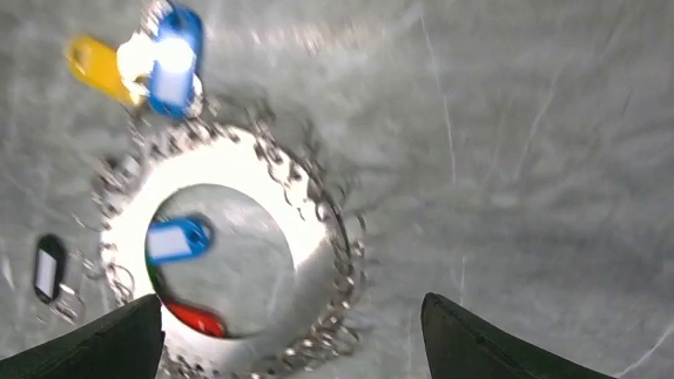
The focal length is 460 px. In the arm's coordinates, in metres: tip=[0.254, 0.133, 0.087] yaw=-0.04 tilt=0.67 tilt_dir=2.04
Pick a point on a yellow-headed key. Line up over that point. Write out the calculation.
Yellow-headed key: pixel (93, 65)
Spot straight below the gripper: (355, 244)
Error right in the image ~ -0.134 m
Error up in the image ~ 0.082 m
Image right, in the arm's axes = (cos(yaw), sin(yaw)) = (cos(-0.04), sin(-0.04)) = (0.999, -0.040)
Image up, in the arm's axes = (-sin(yaw), cos(yaw)) = (0.040, 0.999)
Move = error right * image right + error up * image up = -0.134 * (0.999, -0.040) + 0.082 * (0.040, 0.999) = (-0.131, 0.087) m
Goal = tip + move = (0.254, 0.133) + (-0.131, 0.087) = (0.123, 0.220) m
Length of the move = sqrt((-0.131)**2 + 0.087**2) = 0.157 m
Lined up before the move (within 0.02 m)? 0.157 >= 0.02, so no
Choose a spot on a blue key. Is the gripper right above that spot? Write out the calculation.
Blue key: pixel (179, 41)
Spot straight below the gripper: (355, 244)
Error right in the image ~ -0.085 m
Error up in the image ~ 0.091 m
Image right, in the arm's axes = (cos(yaw), sin(yaw)) = (cos(-0.04), sin(-0.04)) = (0.999, -0.040)
Image up, in the arm's axes = (-sin(yaw), cos(yaw)) = (0.040, 0.999)
Move = error right * image right + error up * image up = -0.085 * (0.999, -0.040) + 0.091 * (0.040, 0.999) = (-0.081, 0.094) m
Goal = tip + move = (0.254, 0.133) + (-0.081, 0.094) = (0.173, 0.227) m
Length of the move = sqrt((-0.081)**2 + 0.094**2) = 0.124 m
Lined up (within 0.02 m)? 0.124 >= 0.02, so no
